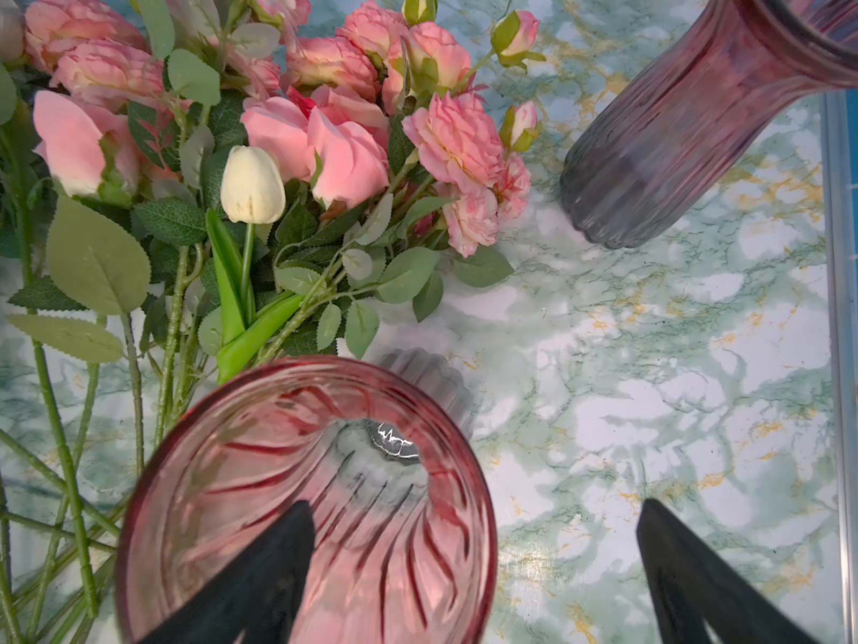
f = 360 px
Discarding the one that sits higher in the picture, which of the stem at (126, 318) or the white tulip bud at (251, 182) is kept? the stem
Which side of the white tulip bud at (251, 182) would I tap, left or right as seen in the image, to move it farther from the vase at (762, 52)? right
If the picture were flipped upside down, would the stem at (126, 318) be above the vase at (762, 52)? yes
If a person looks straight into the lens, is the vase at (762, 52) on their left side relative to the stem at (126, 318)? yes
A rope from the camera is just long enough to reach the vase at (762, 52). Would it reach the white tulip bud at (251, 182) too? no
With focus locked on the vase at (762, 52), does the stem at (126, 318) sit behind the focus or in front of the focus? behind the focus
